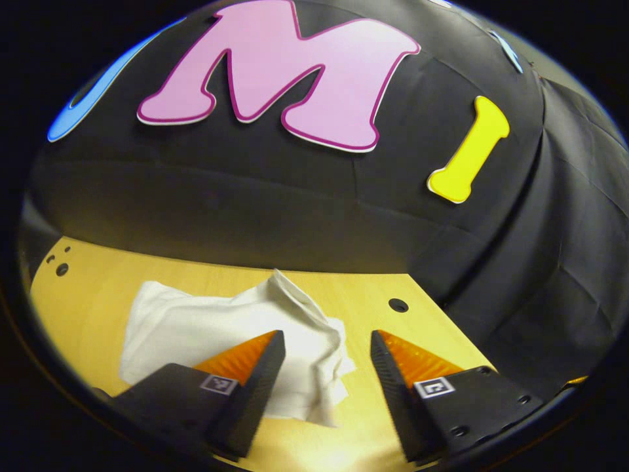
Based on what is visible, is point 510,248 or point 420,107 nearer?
point 420,107

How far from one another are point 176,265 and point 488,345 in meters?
1.091

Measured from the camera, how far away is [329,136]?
29.2cm

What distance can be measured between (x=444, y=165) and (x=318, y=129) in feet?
0.959

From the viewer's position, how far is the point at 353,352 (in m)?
0.330

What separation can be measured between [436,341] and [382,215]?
370 millimetres

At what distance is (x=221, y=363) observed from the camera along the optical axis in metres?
0.083

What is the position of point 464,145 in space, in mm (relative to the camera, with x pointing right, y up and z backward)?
(330, 237, -338)

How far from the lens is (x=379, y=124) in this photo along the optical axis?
0.296m

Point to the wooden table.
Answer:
(91, 308)

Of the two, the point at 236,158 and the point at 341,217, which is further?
the point at 341,217

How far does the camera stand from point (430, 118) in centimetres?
29.4

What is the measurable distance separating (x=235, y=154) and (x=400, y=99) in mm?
291

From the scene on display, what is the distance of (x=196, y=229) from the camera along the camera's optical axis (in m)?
0.346

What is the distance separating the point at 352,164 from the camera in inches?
13.34

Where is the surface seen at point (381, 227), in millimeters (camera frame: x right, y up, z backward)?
(149, 21, -452)

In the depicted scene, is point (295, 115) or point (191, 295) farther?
point (191, 295)

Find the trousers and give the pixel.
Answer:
(228, 341)

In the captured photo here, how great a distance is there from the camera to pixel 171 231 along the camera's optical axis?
334mm
